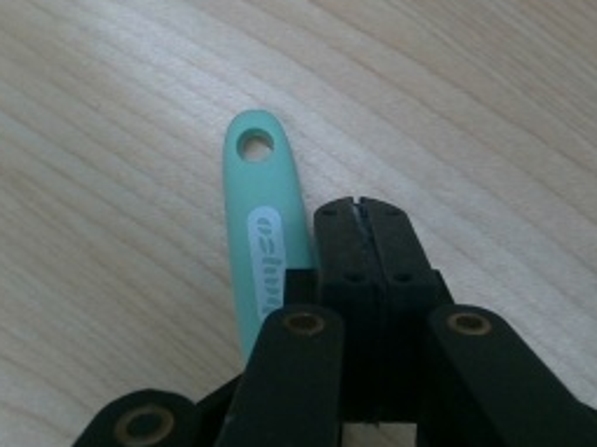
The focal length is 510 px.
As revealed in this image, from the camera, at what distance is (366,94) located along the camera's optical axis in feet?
0.38

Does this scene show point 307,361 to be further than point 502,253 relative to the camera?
No

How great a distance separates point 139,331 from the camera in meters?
0.11

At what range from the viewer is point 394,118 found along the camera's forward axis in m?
0.12

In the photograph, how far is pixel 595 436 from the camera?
5.0 centimetres

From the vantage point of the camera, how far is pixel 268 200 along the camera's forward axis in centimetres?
9.3

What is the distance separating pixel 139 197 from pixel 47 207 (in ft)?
0.07

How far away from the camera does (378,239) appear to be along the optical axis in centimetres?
8.3

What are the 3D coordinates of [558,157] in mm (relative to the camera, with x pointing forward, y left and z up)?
(113, -59, 15)

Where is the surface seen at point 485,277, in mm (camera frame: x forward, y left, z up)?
(110, -41, -12)

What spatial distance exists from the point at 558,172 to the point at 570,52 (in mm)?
29

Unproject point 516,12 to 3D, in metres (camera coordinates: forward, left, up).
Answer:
(0.117, -0.052, 0.050)

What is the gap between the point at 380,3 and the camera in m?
0.12

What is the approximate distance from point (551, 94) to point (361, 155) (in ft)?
0.15

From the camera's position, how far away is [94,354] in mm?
112

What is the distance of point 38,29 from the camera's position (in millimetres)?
121

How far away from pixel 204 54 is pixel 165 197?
0.04 m

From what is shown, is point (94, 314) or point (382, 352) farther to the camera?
point (94, 314)

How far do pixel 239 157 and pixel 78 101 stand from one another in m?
0.04

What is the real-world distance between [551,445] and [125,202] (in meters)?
0.10

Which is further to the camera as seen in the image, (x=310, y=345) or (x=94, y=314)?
(x=94, y=314)
